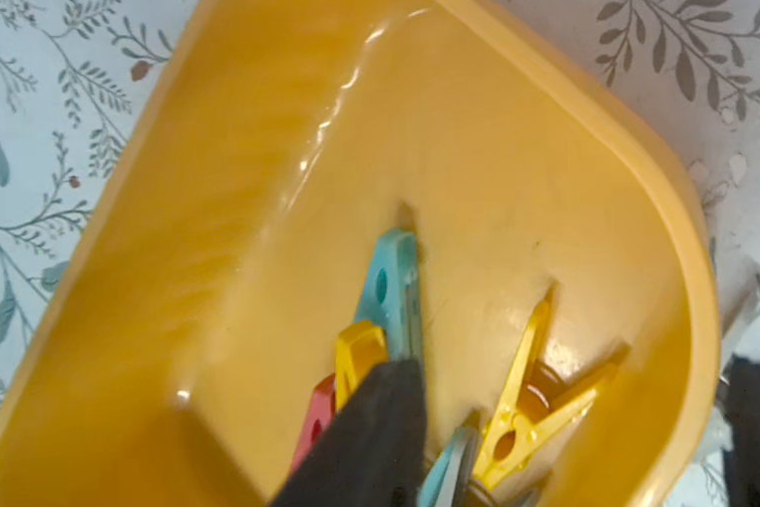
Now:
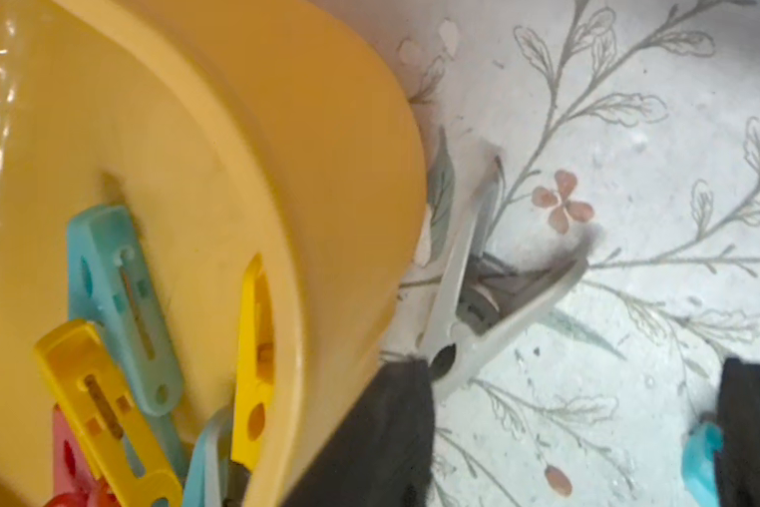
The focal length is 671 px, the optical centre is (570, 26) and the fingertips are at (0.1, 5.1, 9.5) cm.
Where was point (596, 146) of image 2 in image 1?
out of view
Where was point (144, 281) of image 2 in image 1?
[416, 301]
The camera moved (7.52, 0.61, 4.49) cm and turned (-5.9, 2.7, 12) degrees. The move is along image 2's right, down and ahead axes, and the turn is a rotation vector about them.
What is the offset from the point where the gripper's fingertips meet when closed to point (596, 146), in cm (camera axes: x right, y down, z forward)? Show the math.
In image 1: out of view, so can't triangulate
Estimated depth ~ 15.5 cm
Right of the camera ~ 0.6 cm
Down from the camera ~ 2.6 cm
Offset = (right, down, depth) - fingertips = (0.6, 2.6, 15.5) - (0.1, 5.1, 9.5) = (0.5, -2.5, 6.0) cm
Is that point where the fingertips would close? no
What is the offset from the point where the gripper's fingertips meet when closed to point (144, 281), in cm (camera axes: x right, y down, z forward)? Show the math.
In image 1: (416, 301)
Lens distortion: small
With the camera's turn undone = (416, 301) rotated by (5.9, -2.7, -12) degrees = (441, 254)
Parallax in x = 441 - 144 = 297 px
Pixels from centre = 441 - 570 = -129 px
Depth = (focal length * move right - pixels from centre * move ahead) / parallax = (671 * 7.52 - (-129) * 4.49) / 297 = (5045.92 - (-579.21)) / 297 = 5625.13 / 297 = 18.9 cm
Right of the camera ~ -12.0 cm
Down from the camera ~ 6.8 cm
Offset = (right, down, depth) - fingertips = (-12.0, 6.8, 18.9) - (0.1, 5.1, 9.5) = (-12.1, 1.7, 9.4) cm
Is that point where the fingertips would close? no
